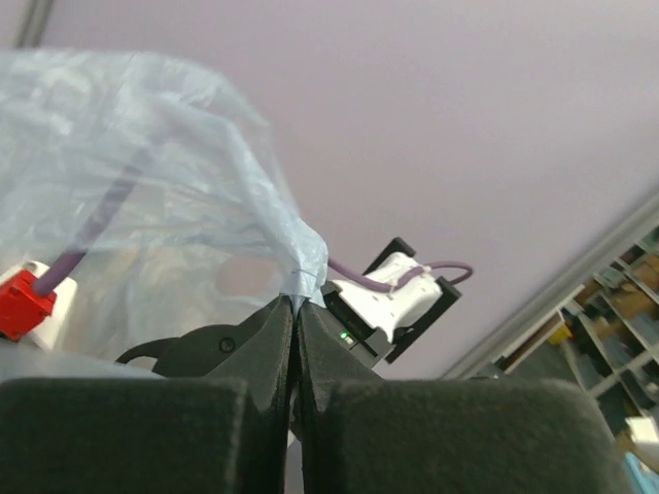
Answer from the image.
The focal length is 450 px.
[INFO] Distance (the spot at [656, 306], the spot at [390, 463]) (cm): 566.9
[INFO] true distance the spot at [478, 344] to the spot at [228, 46] (cm): 68.2
[INFO] the spot at [145, 440] camera range (cm): 3.1
[INFO] viewer distance to the spot at [390, 463] (cm): 3.1
[INFO] the spot at [228, 46] range from camera (cm): 74.4
